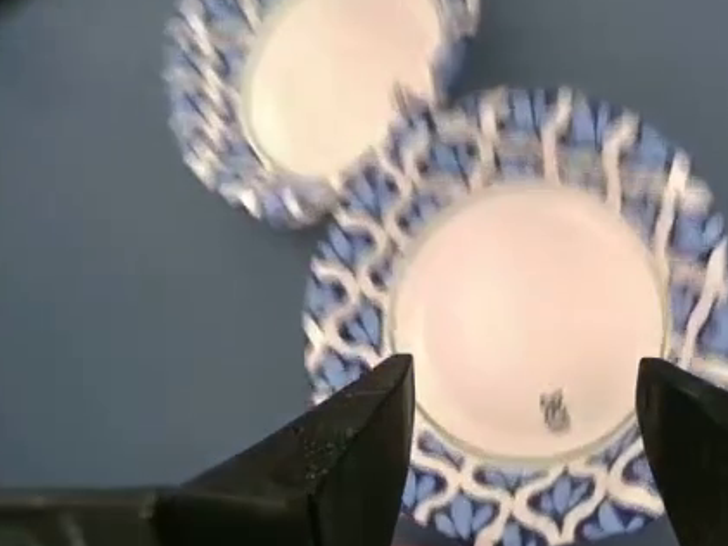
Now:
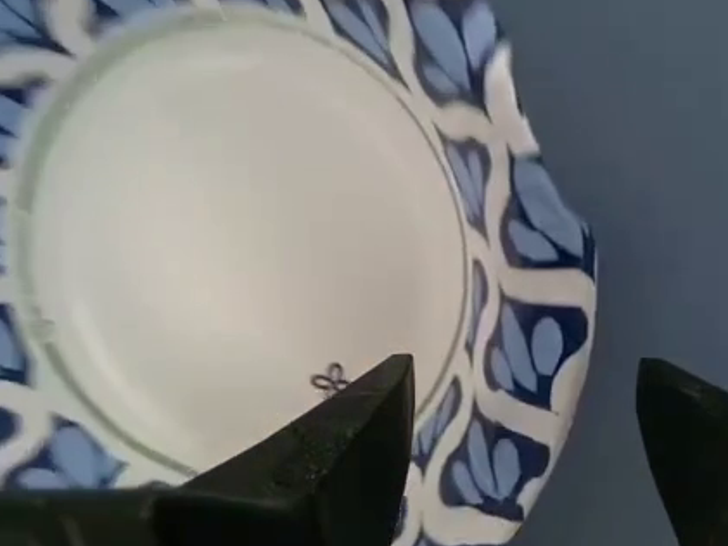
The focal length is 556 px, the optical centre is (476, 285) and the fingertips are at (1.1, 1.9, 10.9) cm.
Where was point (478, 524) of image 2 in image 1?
[644, 499]
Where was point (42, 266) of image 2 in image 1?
[401, 298]
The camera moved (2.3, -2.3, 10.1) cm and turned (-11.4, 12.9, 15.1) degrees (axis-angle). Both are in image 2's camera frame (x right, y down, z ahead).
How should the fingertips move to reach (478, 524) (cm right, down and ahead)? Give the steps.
Same point in image 1: (644, 499)
Lens distortion: small
With the camera's turn undone = (644, 499) rotated by (11.4, -12.9, -15.1) degrees = (541, 343)
Shift in y = 343 - 524 = -181 px
Pixels from centre = 343 - 285 = 58 px
Depth = (focal length × move down - pixels from centre × move ahead) / shift = (556 × (-2.3) - 58 × 10.1) / (-181) = (-1278.8 - 585.8) / (-181) = -1864.6 / (-181) = 10.3 cm
Right of the camera = (x - centre x) × depth / focal length = (478 - 476) × 10.3 / 556 = 0.0 cm
Down from the camera = (y - centre y) × depth / focal length = (524 - 285) × 10.3 / 556 = 4.4 cm
Offset = (right, down, depth) - fingertips = (0.0, 4.4, 10.3) - (1.1, 1.9, 10.9) = (-1.1, 2.5, -0.6) cm
Between the fingers? no
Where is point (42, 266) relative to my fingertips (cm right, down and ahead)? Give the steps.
Same point in image 1: (401, 298)
Lens distortion: small
With the camera's turn undone = (401, 298) rotated by (11.4, -12.9, -15.1) degrees = (258, 223)
Shift in x = 258 - 42 = 216 px
Pixels from centre = 258 - 476 = -218 px
Depth = (focal length × move right - pixels from centre × move ahead) / shift = (556 × 2.3 - (-218) × 10.1) / 216 = (1278.8 - (-2201.8)) / 216 = 3480.6 / 216 = 16.1 cm
Right of the camera ≈ -12.8 cm
Down from the camera ≈ -0.5 cm
Offset = (right, down, depth) - fingertips = (-12.8, -0.5, 16.1) - (1.1, 1.9, 10.9) = (-13.9, -2.4, 5.2) cm
Between the fingers? no
